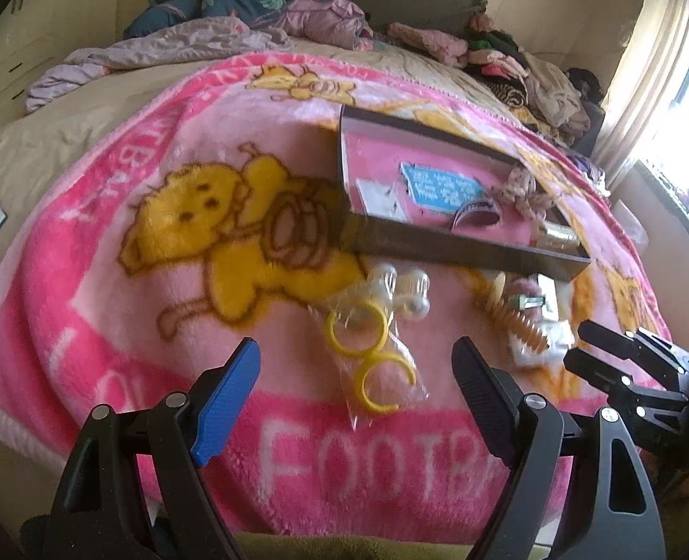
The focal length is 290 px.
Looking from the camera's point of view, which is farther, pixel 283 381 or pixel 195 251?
pixel 195 251

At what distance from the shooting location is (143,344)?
6.01 inches

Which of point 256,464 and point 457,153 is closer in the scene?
point 256,464

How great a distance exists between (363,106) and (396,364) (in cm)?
42.9

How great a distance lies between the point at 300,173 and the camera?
27.5cm

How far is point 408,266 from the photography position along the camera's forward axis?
233 millimetres

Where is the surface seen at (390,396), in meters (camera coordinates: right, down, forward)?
(0.029, 0.074, 0.171)

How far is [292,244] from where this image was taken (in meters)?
0.217

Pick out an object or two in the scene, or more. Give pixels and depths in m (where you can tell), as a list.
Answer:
- curtain (646, 72)
- shallow grey tray (463, 251): 0.228 m

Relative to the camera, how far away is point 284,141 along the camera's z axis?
0.987 feet

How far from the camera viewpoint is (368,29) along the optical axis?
1290 mm

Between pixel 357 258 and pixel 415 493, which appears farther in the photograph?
pixel 357 258

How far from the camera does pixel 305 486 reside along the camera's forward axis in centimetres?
13.6

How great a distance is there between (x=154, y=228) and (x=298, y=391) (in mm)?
164

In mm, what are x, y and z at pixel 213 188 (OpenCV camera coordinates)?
(-117, -80, 231)

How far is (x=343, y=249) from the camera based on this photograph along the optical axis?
225 millimetres

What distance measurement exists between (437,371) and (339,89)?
1.703 feet

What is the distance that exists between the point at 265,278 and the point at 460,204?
0.766ft
